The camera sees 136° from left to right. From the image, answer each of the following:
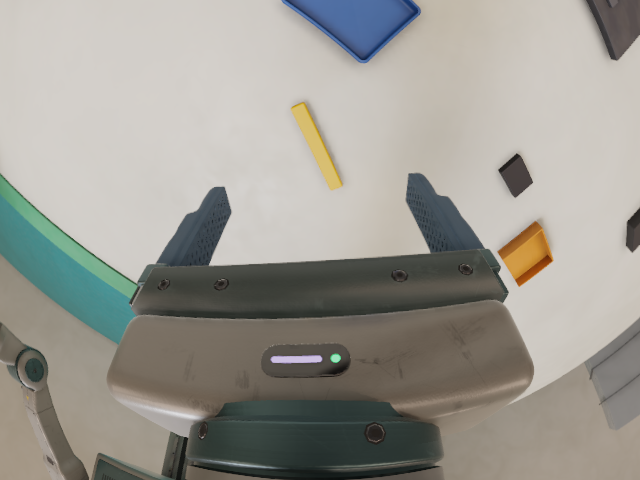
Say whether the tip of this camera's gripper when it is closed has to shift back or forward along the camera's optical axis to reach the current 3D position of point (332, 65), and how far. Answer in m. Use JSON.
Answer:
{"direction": "forward", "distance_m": 0.054}

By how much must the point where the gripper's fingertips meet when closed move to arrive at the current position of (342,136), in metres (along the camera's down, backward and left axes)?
(-0.075, -0.098, -0.025)

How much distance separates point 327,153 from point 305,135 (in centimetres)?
2.9

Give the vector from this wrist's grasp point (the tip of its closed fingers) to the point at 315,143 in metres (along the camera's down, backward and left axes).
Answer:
(-0.067, -0.096, 0.002)

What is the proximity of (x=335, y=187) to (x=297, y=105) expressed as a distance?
9.6cm

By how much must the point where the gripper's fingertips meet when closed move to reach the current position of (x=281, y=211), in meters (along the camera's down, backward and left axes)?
(-0.005, -0.156, 0.043)

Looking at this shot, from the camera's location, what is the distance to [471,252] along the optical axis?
7.6 cm

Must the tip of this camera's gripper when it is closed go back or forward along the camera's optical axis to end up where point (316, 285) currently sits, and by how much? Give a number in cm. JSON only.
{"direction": "back", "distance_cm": 9.0}

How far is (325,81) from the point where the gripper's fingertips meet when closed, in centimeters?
13.6

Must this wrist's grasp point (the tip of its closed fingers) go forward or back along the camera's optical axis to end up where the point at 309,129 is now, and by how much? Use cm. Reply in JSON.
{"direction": "forward", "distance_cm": 8.7}

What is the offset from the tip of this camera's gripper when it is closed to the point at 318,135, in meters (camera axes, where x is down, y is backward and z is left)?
(-0.073, -0.091, -0.001)

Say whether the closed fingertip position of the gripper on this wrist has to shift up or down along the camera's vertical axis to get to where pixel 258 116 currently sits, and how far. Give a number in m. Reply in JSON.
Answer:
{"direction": "up", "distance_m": 0.094}

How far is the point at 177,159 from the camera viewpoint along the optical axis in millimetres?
273

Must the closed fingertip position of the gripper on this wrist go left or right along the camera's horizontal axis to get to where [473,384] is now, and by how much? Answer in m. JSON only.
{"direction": "right", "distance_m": 0.034}

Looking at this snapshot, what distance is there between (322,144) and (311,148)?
1.2cm

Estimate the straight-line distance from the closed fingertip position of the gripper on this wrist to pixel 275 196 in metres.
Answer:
0.153

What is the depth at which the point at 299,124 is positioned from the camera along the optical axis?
0.804ft

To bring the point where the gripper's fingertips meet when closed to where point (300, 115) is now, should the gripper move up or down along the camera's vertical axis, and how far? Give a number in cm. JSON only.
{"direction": "up", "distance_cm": 9.0}

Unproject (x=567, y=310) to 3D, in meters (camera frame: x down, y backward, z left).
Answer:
(0.181, -0.471, -0.635)

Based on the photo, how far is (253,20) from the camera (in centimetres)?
18.6
